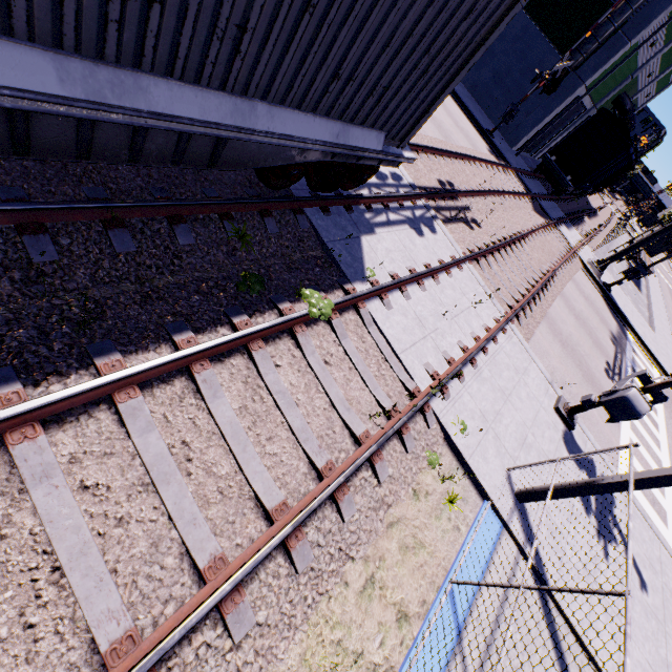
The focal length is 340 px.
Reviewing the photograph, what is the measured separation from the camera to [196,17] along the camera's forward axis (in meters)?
2.84

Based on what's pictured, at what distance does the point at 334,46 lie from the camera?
3.80 metres

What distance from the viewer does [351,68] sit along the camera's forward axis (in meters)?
4.25

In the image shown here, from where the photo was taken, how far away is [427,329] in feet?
22.8

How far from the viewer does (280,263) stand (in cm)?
555

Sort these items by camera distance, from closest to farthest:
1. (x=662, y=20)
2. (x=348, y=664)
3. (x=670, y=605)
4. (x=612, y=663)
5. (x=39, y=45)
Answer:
(x=39, y=45) < (x=348, y=664) < (x=612, y=663) < (x=670, y=605) < (x=662, y=20)

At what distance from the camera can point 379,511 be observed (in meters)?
4.44

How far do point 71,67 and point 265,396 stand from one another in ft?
11.3

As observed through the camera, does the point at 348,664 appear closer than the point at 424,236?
Yes

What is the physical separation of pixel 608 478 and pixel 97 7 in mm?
7892

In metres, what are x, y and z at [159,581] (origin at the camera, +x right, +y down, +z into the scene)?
(-1.49, 2.07, 2.84)

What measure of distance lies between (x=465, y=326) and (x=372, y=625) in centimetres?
606

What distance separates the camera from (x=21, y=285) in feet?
10.8

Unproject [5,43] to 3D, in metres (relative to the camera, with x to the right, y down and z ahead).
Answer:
(-2.27, -2.01, 2.31)

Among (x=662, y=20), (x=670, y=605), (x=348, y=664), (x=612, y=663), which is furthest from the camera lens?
(x=662, y=20)

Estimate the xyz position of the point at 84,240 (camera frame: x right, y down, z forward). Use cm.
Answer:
(-283, -107, 378)

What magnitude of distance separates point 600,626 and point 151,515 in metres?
7.54

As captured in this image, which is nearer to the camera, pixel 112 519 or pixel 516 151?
pixel 112 519

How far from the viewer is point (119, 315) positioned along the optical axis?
12.1 feet

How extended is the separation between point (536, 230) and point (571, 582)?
15735mm

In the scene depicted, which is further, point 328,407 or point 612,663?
point 612,663

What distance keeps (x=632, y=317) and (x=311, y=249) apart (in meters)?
24.5

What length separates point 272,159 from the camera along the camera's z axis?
187 inches
